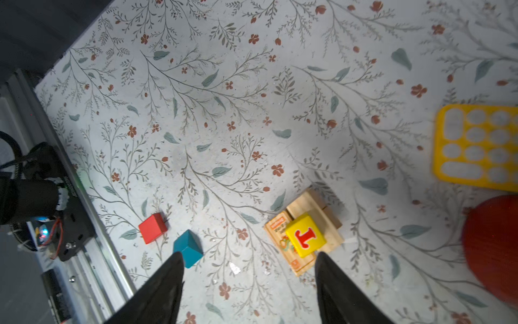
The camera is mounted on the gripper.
Operator: Under the rule 'ignore the red cube at (x=152, y=227) unless it is the nearer of it and the yellow lettered cube at (x=305, y=234) to the lens', is the red cube at (x=152, y=227) ignored?
Robot: Yes
Operator: Relative to the yellow lettered cube at (x=305, y=234), does the gripper go away from or toward it when sliding slightly right in the camera's view?
Robot: Toward
Operator: Which of the red cube at (x=152, y=227) or the yellow lettered cube at (x=305, y=234) does not have the other one to its left, from the camera's view?
Robot: The red cube
Operator: Would a sideways shift to the camera's right take the gripper away from or toward the red cube at (x=152, y=227)?
Robot: Away from
Operator: A gripper heading camera-left to come level with the teal house-shaped block at (x=187, y=248) halts here. Which error is this, stopped short or overshot?
Robot: Stopped short
Operator: With focus locked on the red cube at (x=152, y=227), does the yellow lettered cube at (x=305, y=234) sit in front of the focus or behind the focus?
Robot: In front of the focus
